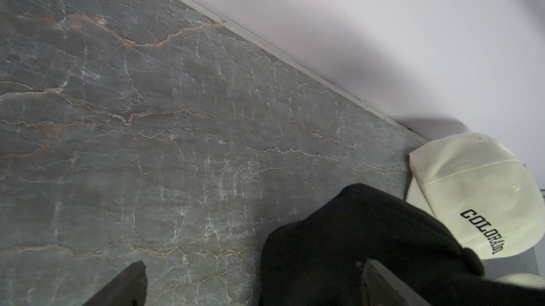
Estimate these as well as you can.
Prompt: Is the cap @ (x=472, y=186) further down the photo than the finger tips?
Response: No.

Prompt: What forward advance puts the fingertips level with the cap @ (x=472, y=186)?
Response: 172 millimeters in the pointing direction.

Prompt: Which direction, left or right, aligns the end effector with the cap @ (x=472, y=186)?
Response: Looks like right.

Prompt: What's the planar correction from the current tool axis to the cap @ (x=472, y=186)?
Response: It's 292 millimeters to the right and 80 millimeters down in the gripper's frame.

